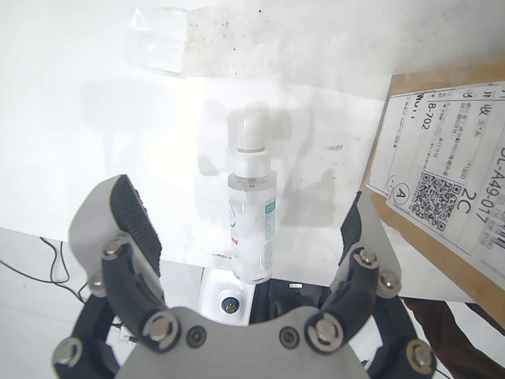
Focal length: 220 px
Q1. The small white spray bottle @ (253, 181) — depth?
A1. 168 millimeters

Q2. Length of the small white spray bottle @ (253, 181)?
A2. 153 millimeters

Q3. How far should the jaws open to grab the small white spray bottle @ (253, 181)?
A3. 36 millimeters

